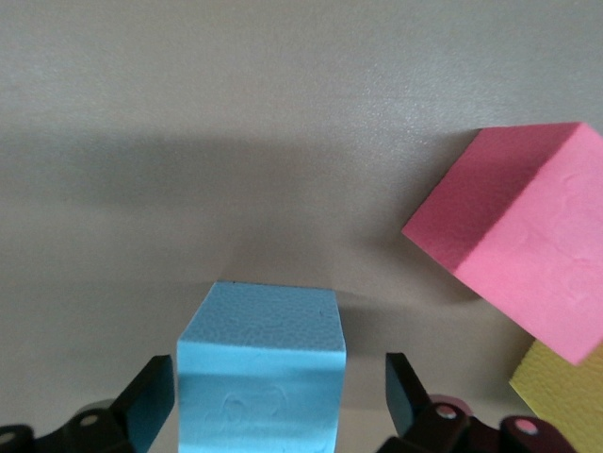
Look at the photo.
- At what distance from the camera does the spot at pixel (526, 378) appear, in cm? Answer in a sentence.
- The estimated depth of the spot at pixel (526, 378) from the camera is 18.6 cm.
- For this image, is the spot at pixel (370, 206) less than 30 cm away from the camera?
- yep
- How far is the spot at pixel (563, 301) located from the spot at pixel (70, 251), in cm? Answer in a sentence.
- Taking depth into account, the spot at pixel (563, 301) and the spot at pixel (70, 251) are 21.1 cm apart.
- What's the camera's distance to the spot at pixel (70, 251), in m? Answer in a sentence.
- The camera sees the spot at pixel (70, 251) at a depth of 0.177 m.
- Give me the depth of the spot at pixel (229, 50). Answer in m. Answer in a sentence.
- In this image, the depth of the spot at pixel (229, 50) is roughly 0.156 m.
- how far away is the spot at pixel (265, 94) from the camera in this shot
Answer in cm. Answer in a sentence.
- The spot at pixel (265, 94) appears at a camera distance of 16.1 cm.
